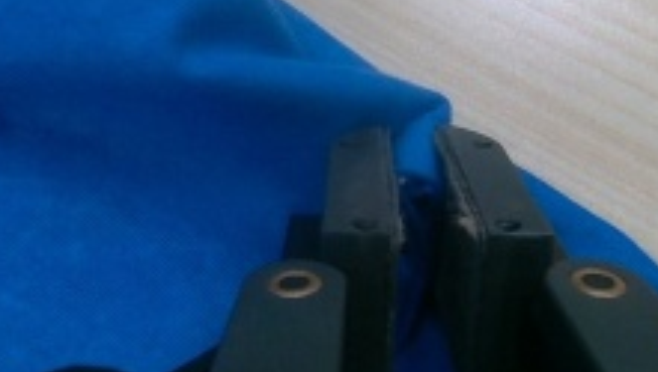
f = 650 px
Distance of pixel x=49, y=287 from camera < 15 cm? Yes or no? Yes.
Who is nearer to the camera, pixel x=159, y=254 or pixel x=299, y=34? Pixel x=159, y=254.
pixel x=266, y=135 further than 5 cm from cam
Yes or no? Yes.
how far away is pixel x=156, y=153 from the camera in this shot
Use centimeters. 11.2 cm.
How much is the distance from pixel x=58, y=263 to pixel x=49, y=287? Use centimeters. 0.4 cm.
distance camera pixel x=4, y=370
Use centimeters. 9.4 cm.
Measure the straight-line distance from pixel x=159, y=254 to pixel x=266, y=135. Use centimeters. 2.6 cm.
